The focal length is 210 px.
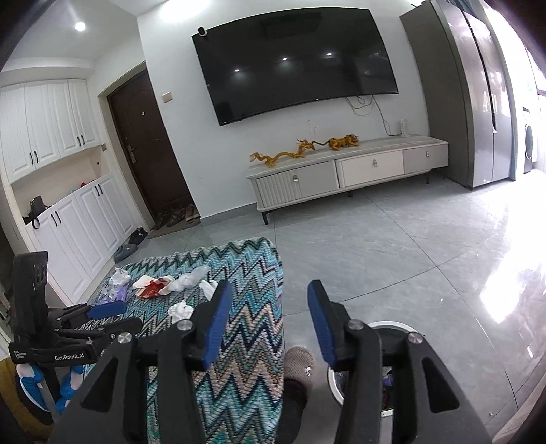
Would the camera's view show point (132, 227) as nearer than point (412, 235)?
No

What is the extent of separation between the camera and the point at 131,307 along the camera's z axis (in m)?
0.422

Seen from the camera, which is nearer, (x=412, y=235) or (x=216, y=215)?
(x=412, y=235)

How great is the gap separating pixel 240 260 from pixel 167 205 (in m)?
2.428

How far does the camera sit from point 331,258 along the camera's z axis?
3.590 feet

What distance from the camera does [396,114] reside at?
4.690ft

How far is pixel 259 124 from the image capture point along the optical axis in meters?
1.501

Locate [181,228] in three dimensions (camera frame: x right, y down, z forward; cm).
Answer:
(-95.6, -2.1, 210.8)

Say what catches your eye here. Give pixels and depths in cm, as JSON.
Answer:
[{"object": "bin", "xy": [396, 326], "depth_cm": 40.9}, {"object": "grey slipper", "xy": [300, 364], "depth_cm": 57.5}]

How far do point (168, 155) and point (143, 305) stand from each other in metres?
2.255

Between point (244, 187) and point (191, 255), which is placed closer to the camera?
point (191, 255)

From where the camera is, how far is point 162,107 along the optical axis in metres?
1.404

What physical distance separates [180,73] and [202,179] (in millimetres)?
988

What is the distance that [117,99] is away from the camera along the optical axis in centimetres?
174.9

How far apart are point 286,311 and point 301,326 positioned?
0.113 metres

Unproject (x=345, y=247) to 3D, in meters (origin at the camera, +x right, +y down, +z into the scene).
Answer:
(0.427, 0.096, 1.137)

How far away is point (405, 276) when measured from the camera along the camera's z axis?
0.813 metres

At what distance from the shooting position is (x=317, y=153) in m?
1.474
